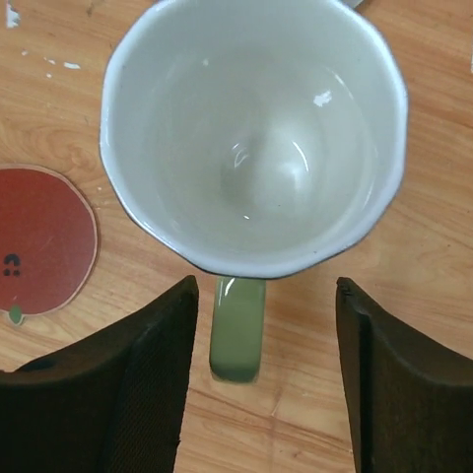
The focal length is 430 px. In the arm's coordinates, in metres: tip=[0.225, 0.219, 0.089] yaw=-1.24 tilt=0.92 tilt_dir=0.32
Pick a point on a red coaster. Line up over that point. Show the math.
Red coaster: at (15, 241)
Spot straight below the gripper: (268, 289)
Gap right in the picture ≈ -0.138 m
Gap up in the picture ≈ 0.019 m
Picture right, in the arm's axes = (cos(yaw), sin(yaw)) = (cos(-1.24), sin(-1.24)) = (0.325, -0.946)
Picture up, in the arm's axes = (-sin(yaw), cos(yaw)) = (0.946, 0.325)
Move = gap right * picture right + gap up * picture up = -0.138 * (0.325, -0.946) + 0.019 * (0.946, 0.325) = (-0.027, 0.137) m
Target = tip + move = (0.225, 0.219) + (-0.027, 0.137) = (0.198, 0.356) m
Length of the move = sqrt((-0.027)^2 + 0.137^2) = 0.140 m
Lined up before the move (within 0.02 m)? 0.140 >= 0.02, so no
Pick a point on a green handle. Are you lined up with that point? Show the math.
Green handle: at (236, 340)
Spot straight below the gripper: (268, 289)
Gap right in the picture ≈ -0.009 m
Gap up in the picture ≈ -0.013 m
Picture right, in the arm's axes = (cos(yaw), sin(yaw)) = (cos(-1.24), sin(-1.24)) = (0.325, -0.946)
Picture up, in the arm's axes = (-sin(yaw), cos(yaw)) = (0.946, 0.325)
Move = gap right * picture right + gap up * picture up = -0.009 * (0.325, -0.946) + (-0.013) * (0.946, 0.325) = (-0.015, 0.004) m
Target = tip + move = (0.225, 0.219) + (-0.015, 0.004) = (0.210, 0.223) m
Length of the move = sqrt((-0.015)^2 + 0.004^2) = 0.016 m
Lined up (within 0.02 m)? 0.016 < 0.02, so yes
